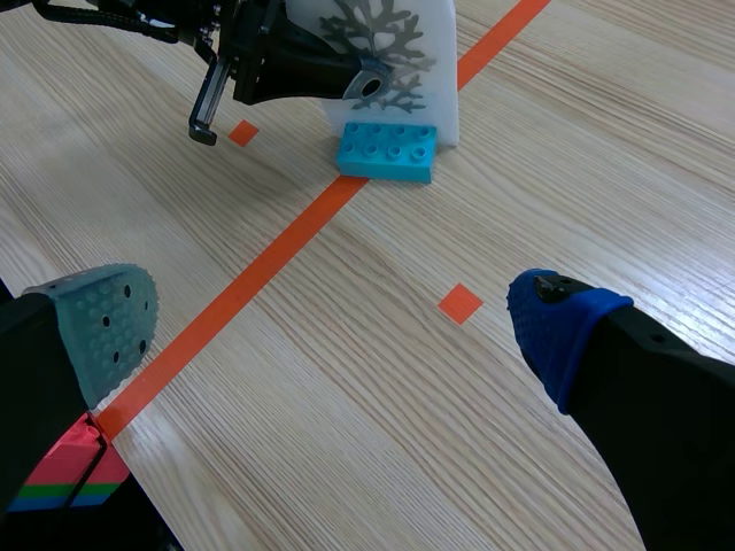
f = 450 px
Do you know how wide the brick at pixel (x=387, y=150) is? Answer in cm.
Answer:
about 3.8 centimetres
In the real world, how long is the brick at pixel (x=387, y=150)? Answer in cm.
Answer:
about 6.6 centimetres
The card at pixel (x=402, y=35) and the brick at pixel (x=387, y=150): which of them is farther from the lens?
Answer:
the brick
